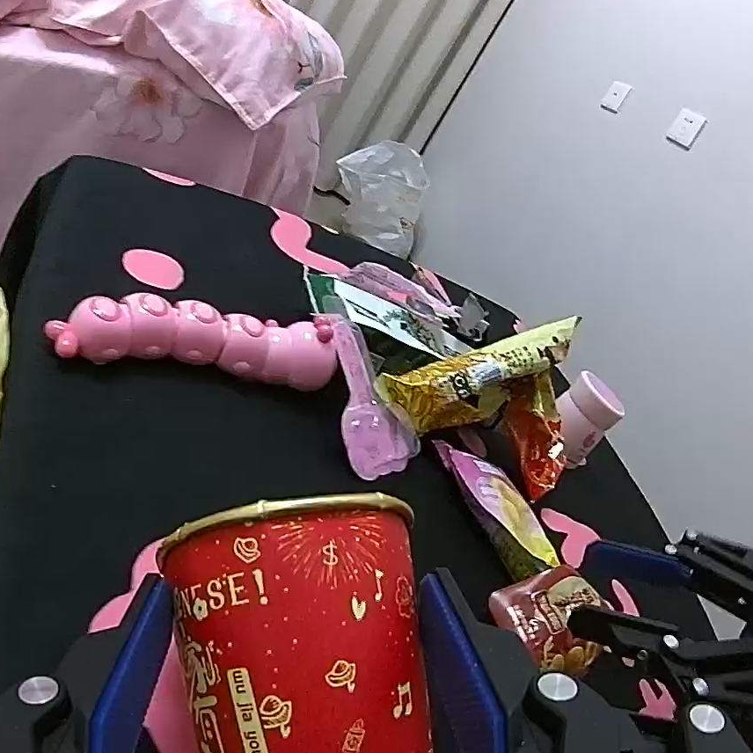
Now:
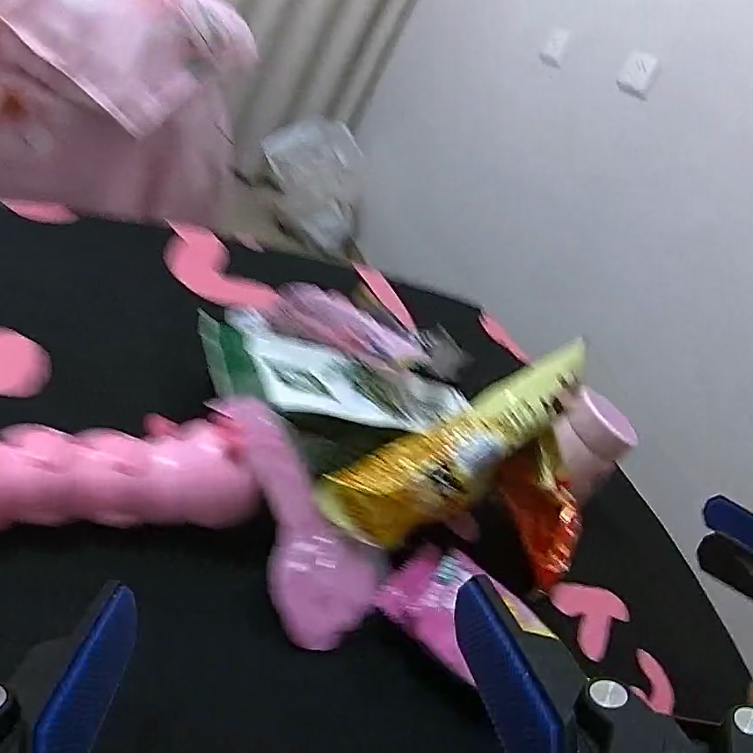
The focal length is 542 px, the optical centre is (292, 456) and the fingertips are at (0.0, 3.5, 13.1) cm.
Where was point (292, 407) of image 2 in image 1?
[362, 323]
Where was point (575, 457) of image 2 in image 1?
[570, 416]
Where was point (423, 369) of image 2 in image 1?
[453, 324]
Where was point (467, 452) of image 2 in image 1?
[478, 369]
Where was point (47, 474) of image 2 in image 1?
[199, 324]
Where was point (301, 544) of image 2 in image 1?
[362, 407]
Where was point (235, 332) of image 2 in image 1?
[320, 277]
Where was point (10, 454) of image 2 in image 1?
[173, 309]
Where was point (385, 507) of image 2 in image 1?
[419, 398]
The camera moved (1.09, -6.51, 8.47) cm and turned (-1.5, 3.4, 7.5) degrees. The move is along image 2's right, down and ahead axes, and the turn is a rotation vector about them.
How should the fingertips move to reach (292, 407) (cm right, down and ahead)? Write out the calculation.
Same point in image 1: (362, 323)
Lens distortion: small
Corrected for the turn = (362, 323) rotated by (1.5, -3.4, -7.5) degrees = (311, 303)
Parallax in y = 303 - 407 = -104 px
Pixels from centre = 303 - 456 = -153 px
Depth = (focal length * move down - pixels from centre * move ahead) / parallax = (542 * (-6.51) - (-153) * 8.47) / (-104) = (-3528.42 - (-1295.91)) / (-104) = -2232.51 / (-104) = 21.5 cm
Right of the camera = (x - centre x) * depth / focal length = (292 - 292) * 21.5 / 542 = 0.0 cm
Down from the camera = (y - centre y) * depth / focal length = (407 - 456) * 21.5 / 542 = -1.9 cm
Offset = (right, down, depth) - fingertips = (0.0, -1.9, 21.5) - (0.0, 3.5, 13.1) = (0.0, -5.4, 8.4) cm
If I closed now, would that point be between the fingertips? no
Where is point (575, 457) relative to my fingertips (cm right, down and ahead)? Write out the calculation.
Same point in image 1: (570, 416)
Lens distortion: too large to triangulate
Depth by eye ≈ 30.9 cm
Right of the camera ≈ 17.9 cm
Down from the camera ≈ 0.1 cm
Offset = (right, down, depth) - fingertips = (17.9, 0.1, 30.9) - (0.0, 3.5, 13.1) = (17.9, -3.4, 17.8) cm
If I closed now, would that point be between the fingertips? no
